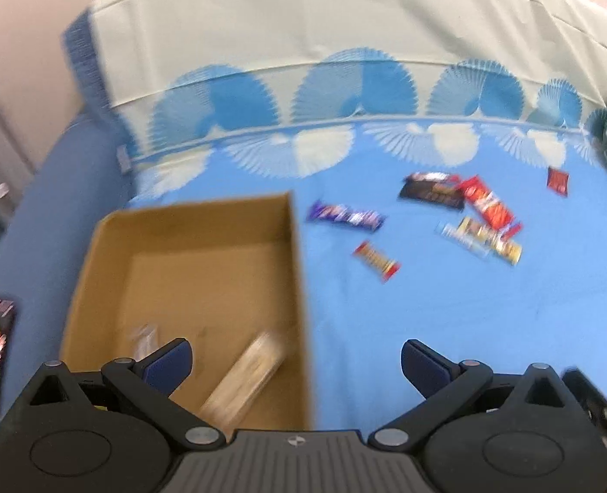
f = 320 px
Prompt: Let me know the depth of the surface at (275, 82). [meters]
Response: about 0.57 meters

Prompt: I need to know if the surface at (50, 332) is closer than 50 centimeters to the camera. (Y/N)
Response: Y

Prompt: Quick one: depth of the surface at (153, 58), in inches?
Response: about 19 inches

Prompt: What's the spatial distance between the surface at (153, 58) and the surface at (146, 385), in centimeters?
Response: about 62 centimeters

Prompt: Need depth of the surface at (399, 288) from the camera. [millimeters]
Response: about 451 millimeters

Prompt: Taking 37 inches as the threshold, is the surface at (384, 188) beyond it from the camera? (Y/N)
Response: N

